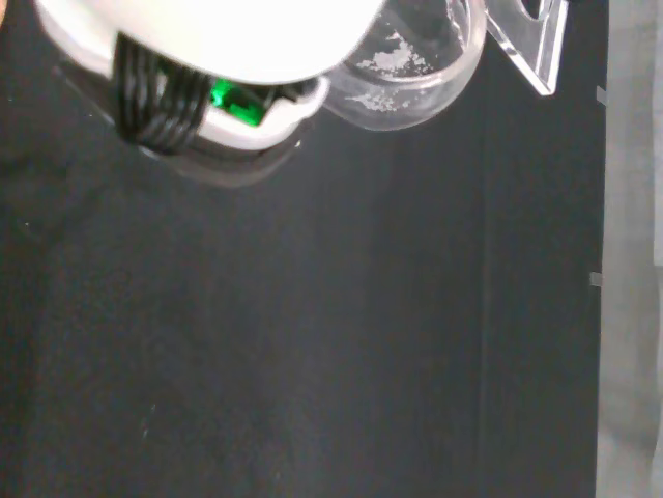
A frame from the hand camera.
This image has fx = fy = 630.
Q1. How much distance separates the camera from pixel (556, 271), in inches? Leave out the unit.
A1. 27.9

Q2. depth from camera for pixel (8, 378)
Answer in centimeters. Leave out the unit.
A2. 27.6

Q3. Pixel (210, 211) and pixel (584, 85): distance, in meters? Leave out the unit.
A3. 0.592

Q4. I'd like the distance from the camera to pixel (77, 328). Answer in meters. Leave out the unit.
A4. 0.299

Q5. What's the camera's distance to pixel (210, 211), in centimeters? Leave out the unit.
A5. 35.7

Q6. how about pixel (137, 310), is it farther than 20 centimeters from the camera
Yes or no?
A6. yes

